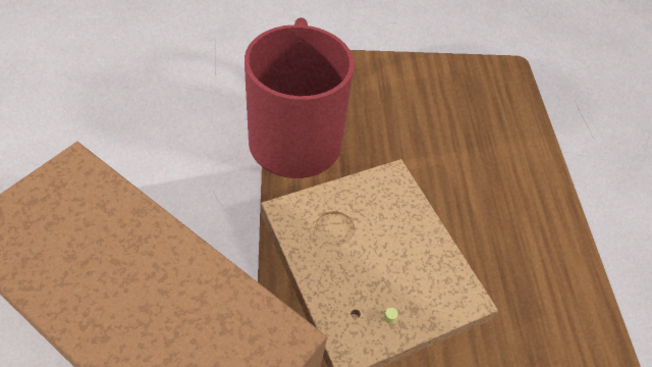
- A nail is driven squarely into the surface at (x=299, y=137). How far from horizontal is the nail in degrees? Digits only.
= 0
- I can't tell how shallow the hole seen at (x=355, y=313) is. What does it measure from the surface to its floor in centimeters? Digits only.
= 0.7
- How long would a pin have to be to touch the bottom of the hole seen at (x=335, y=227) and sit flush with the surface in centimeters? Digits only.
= 0.3
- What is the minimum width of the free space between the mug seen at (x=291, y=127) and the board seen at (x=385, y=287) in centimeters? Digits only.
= 1.8
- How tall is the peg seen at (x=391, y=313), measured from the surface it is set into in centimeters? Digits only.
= 0.7
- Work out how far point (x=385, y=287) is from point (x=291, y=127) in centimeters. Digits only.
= 11.9
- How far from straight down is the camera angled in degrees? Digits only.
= 36
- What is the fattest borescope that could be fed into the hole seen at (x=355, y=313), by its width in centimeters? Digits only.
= 0.6
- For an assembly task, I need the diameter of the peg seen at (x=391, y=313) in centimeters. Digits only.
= 0.7
